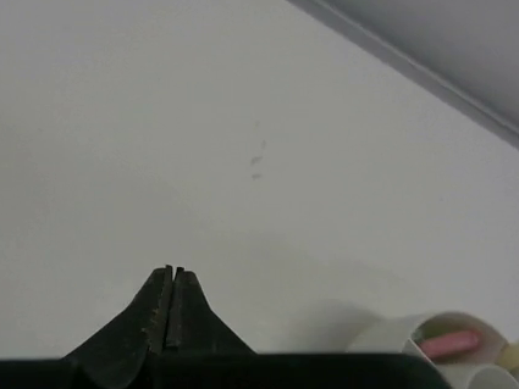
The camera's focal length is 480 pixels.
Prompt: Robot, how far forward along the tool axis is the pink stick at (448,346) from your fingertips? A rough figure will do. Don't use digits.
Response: Eighty-seven millimetres

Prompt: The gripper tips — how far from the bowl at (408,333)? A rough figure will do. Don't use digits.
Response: Two hundred seventy-three millimetres

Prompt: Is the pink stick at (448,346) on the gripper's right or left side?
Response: Right

